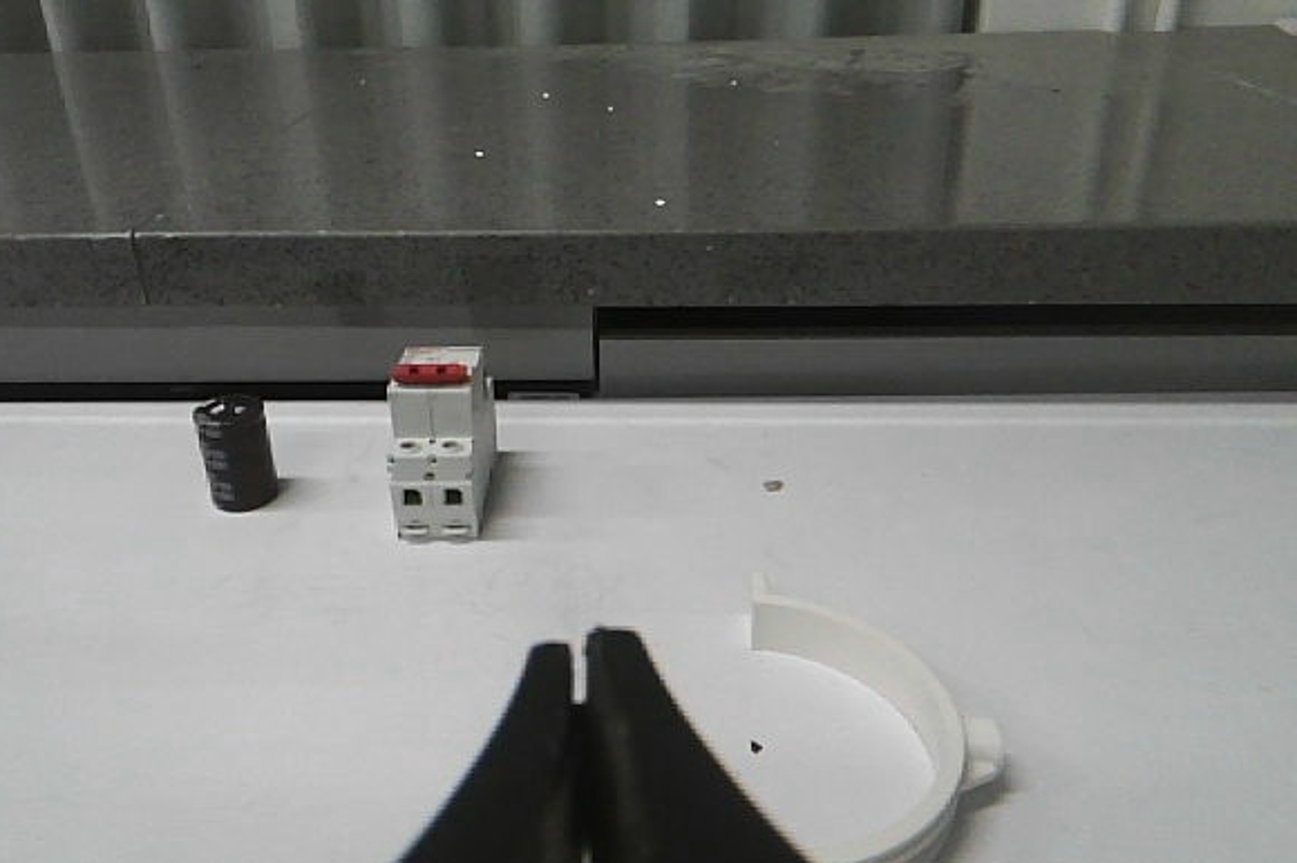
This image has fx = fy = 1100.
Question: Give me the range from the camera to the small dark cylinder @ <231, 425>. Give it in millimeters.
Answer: 483 millimeters.

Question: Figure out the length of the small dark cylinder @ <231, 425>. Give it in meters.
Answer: 0.052 meters.

